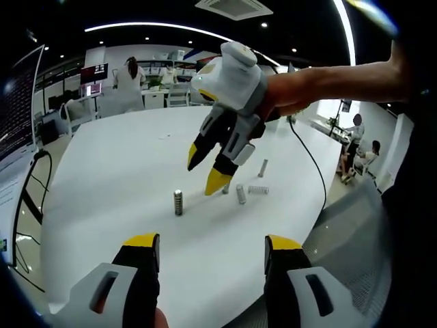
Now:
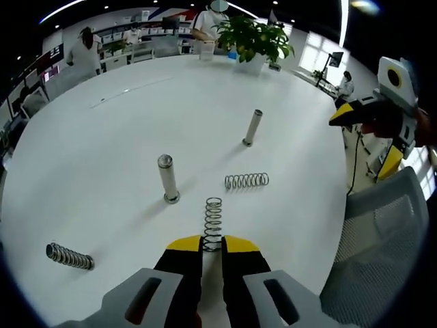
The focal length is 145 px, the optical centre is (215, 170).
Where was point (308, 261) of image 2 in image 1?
[288, 228]
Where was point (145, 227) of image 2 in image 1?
[213, 201]
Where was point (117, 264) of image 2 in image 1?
[196, 214]
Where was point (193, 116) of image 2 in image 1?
hidden
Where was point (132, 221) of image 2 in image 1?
[206, 198]
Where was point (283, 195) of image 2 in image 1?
[276, 199]
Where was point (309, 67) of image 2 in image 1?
[326, 114]
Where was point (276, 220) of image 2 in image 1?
[271, 207]
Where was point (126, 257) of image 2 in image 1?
[202, 211]
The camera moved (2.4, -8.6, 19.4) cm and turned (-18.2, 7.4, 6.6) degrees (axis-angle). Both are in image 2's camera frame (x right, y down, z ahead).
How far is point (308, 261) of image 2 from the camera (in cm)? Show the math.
Same point in image 1: (288, 228)
Lens distortion: too large to triangulate
Estimated depth ≈ 11.5 cm
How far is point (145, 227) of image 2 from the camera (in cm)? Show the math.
Same point in image 1: (213, 201)
Lens distortion: too large to triangulate
Estimated depth ≈ 12.2 cm
